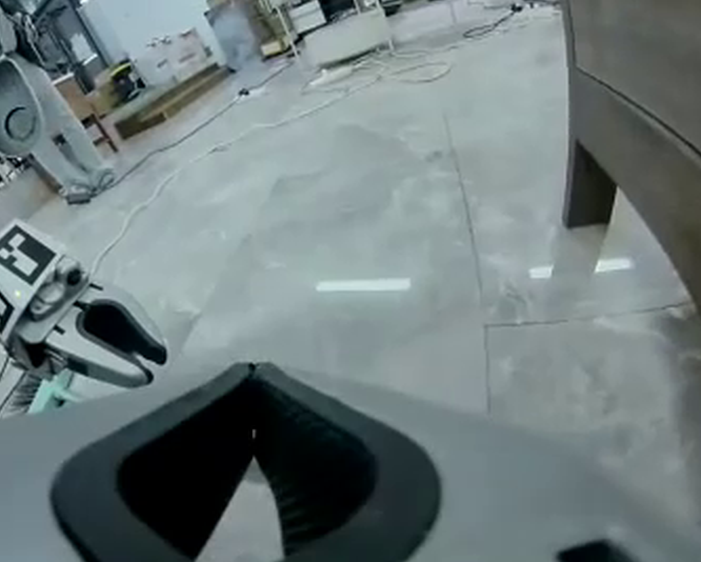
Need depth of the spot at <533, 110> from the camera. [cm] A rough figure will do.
63 centimeters
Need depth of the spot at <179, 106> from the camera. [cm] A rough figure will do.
237 centimeters
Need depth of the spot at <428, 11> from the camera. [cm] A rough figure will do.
197 centimeters
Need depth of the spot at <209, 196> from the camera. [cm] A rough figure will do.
79 centimeters
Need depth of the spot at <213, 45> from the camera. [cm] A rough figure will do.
331 centimeters
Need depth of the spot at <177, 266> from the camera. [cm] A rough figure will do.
60 centimeters
